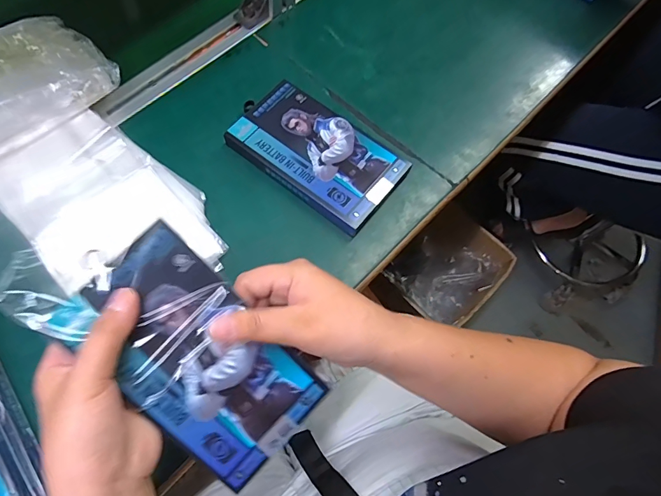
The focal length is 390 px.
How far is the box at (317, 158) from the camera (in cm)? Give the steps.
Edge pixels: (246, 103), (382, 202)
Real span ≈ 17.1 cm
Span in the image = √((382 − 246)² + (202 − 103)²) = 168 px
Depth = focal length × real span / span in the image = 390 × 17.1 / 168 = 39.7 cm
